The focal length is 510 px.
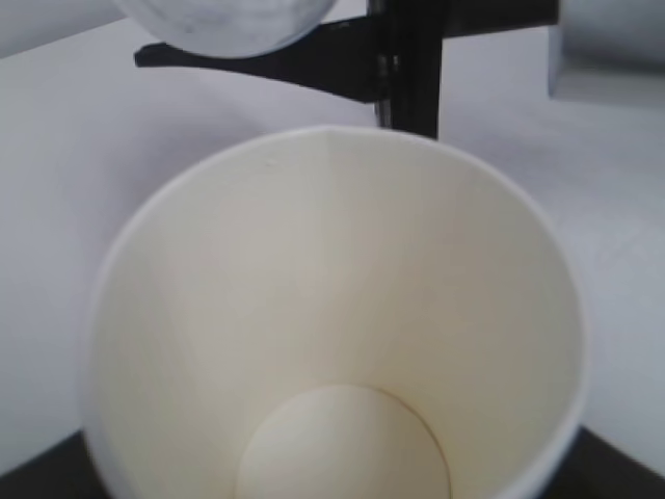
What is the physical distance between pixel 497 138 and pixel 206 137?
178mm

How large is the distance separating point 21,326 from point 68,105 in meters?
0.17

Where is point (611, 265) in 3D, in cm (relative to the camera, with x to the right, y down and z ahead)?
(13.4, 1.6, 24.8)

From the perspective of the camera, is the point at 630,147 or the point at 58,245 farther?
the point at 630,147

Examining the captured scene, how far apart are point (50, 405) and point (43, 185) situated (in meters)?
0.13

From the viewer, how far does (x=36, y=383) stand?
7.90 inches

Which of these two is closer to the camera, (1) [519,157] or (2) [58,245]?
(2) [58,245]

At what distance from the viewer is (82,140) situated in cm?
30.6

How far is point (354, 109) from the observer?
1.094ft

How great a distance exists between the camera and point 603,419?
195mm

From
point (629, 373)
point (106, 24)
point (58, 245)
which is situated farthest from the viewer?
point (106, 24)

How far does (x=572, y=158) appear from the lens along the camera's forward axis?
304 millimetres

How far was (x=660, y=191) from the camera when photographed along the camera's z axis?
0.29 metres

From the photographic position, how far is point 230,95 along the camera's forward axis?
1.123ft

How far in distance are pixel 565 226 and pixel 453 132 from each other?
0.300 ft

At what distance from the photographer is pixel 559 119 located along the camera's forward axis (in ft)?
1.09

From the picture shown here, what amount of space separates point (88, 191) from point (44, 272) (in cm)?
5.6

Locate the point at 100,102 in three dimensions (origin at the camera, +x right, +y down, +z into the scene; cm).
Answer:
(-15.0, -8.4, 33.3)

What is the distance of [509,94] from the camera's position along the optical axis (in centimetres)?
35.1

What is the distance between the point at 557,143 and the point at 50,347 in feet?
0.95

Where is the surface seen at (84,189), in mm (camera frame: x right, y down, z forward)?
(-133, -23, 277)

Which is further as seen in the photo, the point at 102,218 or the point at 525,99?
the point at 525,99

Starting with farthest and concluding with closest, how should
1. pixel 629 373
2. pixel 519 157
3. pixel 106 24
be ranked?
pixel 106 24, pixel 519 157, pixel 629 373
